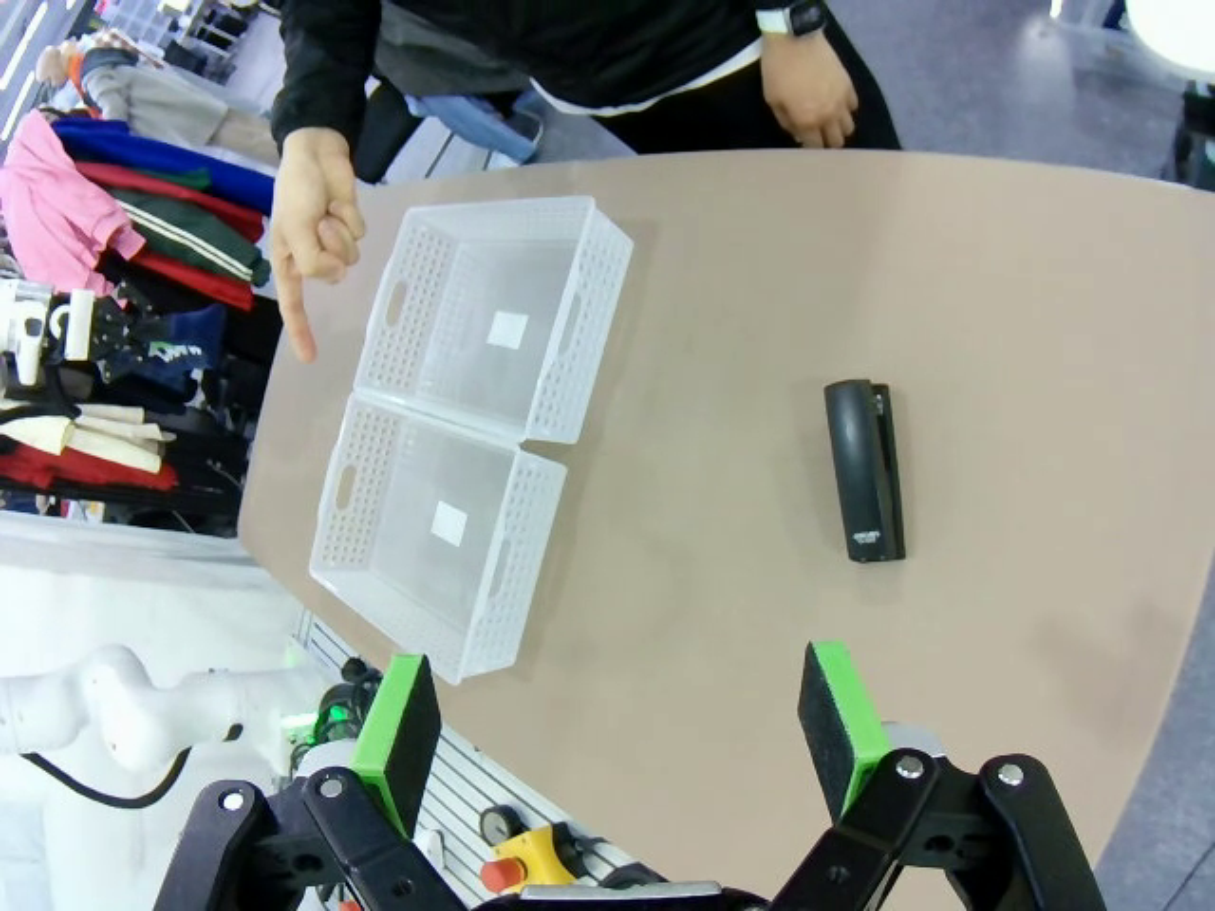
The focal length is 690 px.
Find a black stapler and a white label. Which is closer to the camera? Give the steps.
Black stapler: pixel (859, 403), depth: about 40.7 cm
White label: pixel (507, 327), depth: about 69.0 cm
Comparison: 40.7 < 69.0
Closer: black stapler
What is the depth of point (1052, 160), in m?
1.15
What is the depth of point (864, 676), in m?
0.43
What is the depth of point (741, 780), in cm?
46.7
